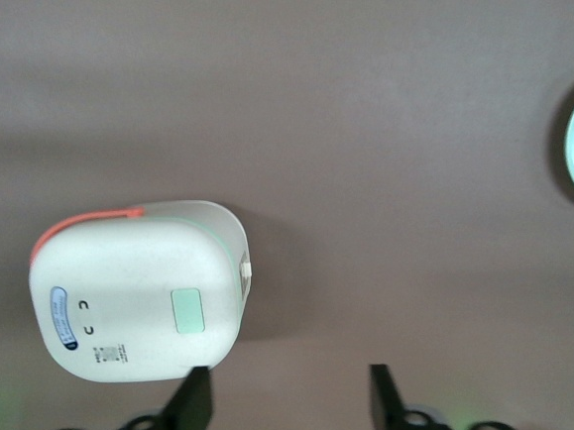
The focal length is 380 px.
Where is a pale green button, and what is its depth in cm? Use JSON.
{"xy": [186, 299], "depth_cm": 34.8}
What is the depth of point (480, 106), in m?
0.488
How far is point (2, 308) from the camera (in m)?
0.532
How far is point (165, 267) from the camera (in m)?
0.340
